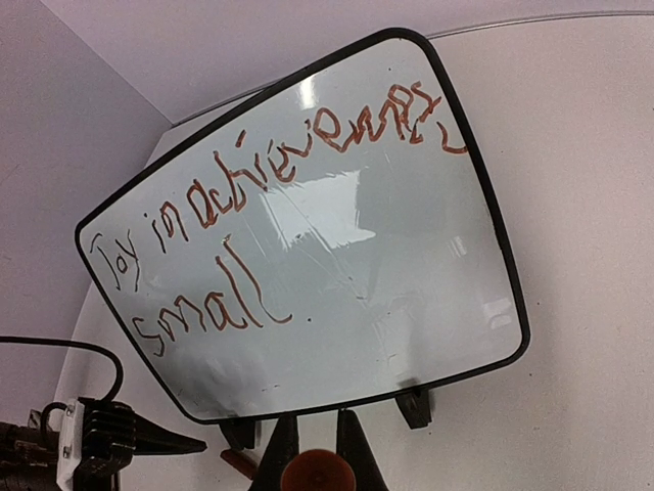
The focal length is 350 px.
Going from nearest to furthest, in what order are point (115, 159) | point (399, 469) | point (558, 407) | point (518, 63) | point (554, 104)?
point (558, 407)
point (399, 469)
point (554, 104)
point (518, 63)
point (115, 159)

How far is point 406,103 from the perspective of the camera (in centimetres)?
16.1

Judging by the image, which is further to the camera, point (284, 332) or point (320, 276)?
point (284, 332)

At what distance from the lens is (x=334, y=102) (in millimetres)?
169

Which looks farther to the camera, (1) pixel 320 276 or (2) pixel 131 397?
(2) pixel 131 397

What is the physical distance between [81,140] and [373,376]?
749 millimetres

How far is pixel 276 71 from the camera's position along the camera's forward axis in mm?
623

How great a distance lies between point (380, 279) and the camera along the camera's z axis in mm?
198

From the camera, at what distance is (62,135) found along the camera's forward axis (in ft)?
1.906

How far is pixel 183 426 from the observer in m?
0.330

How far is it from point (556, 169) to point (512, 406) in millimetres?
203

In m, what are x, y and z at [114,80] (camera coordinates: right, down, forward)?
(-0.488, -0.399, 0.681)

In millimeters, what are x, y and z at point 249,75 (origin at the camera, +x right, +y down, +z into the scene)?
(-139, -346, 643)

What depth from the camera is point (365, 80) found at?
0.162 metres

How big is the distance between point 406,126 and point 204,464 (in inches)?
13.58

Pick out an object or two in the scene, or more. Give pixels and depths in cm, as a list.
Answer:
- red marker (317, 474): 6.9 cm

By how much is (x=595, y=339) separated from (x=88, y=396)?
65.0 centimetres

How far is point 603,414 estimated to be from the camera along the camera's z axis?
0.162 m
